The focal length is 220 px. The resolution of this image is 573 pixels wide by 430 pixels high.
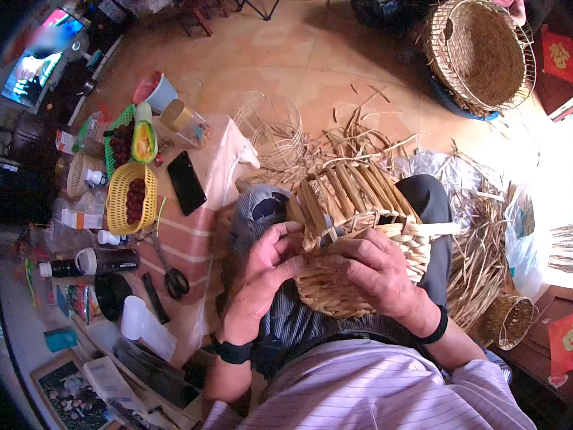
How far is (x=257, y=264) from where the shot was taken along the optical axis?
292 millimetres

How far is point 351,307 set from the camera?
1.177 ft

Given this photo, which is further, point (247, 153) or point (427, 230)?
point (247, 153)

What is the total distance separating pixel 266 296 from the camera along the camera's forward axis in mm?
274

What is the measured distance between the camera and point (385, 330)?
1.072 feet

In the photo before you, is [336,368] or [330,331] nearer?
[336,368]

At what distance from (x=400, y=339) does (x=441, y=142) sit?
0.874m

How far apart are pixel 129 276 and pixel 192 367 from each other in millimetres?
341

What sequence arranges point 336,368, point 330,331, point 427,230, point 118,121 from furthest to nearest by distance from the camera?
point 118,121
point 330,331
point 427,230
point 336,368

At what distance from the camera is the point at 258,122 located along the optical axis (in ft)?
3.400

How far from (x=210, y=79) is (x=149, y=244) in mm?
1002

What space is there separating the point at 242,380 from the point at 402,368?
243mm

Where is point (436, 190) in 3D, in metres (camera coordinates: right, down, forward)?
(0.302, -0.051, 0.369)

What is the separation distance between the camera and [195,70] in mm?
1056

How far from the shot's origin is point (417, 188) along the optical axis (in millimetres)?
387

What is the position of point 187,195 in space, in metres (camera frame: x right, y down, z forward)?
(-0.245, -0.050, 0.506)

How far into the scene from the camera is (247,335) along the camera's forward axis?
27.7 cm

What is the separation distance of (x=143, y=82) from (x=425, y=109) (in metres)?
1.535

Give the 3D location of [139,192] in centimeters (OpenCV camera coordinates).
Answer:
(-42.8, -6.7, 53.2)

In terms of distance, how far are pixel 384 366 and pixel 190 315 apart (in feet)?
1.641

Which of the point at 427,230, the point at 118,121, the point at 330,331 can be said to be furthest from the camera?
the point at 118,121

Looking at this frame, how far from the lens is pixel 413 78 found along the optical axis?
0.787m
